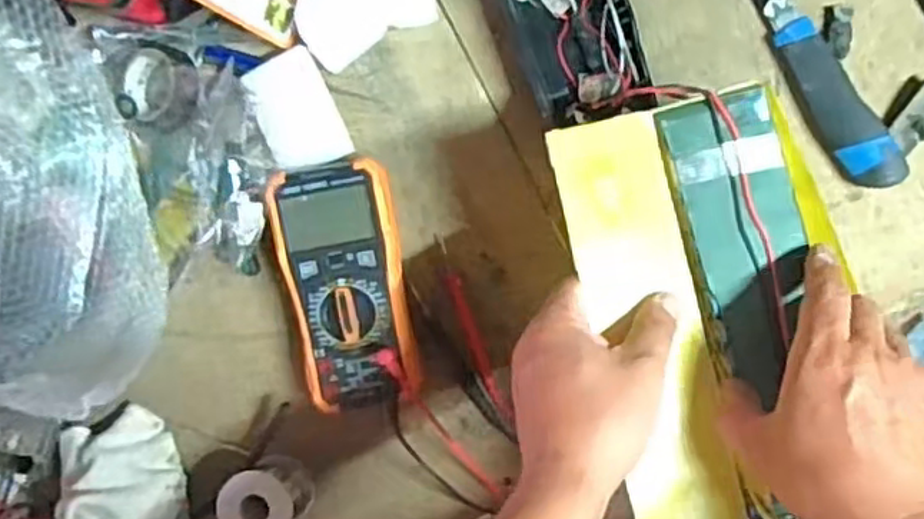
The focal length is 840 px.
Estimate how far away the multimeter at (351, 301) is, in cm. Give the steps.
Opposite edges: (319, 166), (367, 402)
Physical size: about 17.6 cm
Size in the image = sqrt((367 - 319)^2 + (402 - 166)^2) = 241 px
Distance from the camera = focal length * physical size / size in the image = 840 * 17.6 / 241 = 61.3 cm
